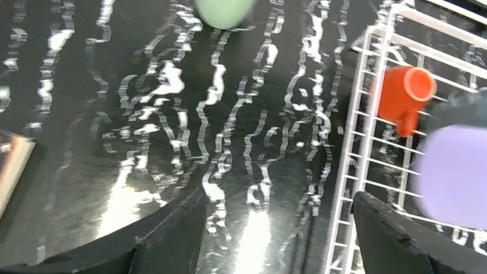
Which of the orange-red cup at x=410, y=87 or the green cup at x=224, y=7 would come nearer the other if slid rightward in the camera's view? Return JSON.
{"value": "the green cup"}
If a line-scan sensor read this frame column by column starting from the right edge, which would it capture first, the orange-red cup at x=410, y=87 or the green cup at x=224, y=7? Return JSON.
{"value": "the orange-red cup"}
